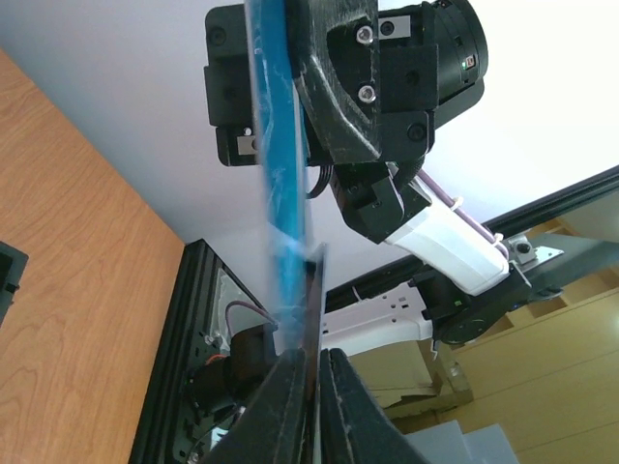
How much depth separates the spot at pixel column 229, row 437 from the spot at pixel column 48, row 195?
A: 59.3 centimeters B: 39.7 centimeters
B: 39.7 centimeters
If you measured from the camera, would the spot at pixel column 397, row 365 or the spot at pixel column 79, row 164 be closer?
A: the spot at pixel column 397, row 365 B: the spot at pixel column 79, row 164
B: the spot at pixel column 79, row 164
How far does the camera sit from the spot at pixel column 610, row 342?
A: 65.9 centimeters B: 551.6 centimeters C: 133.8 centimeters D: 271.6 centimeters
D: 271.6 centimeters
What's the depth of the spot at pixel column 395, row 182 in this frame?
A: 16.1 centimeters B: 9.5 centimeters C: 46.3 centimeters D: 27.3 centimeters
D: 27.3 centimeters
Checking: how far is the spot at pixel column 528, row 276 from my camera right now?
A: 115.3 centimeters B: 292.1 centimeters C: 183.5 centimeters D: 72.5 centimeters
D: 72.5 centimeters
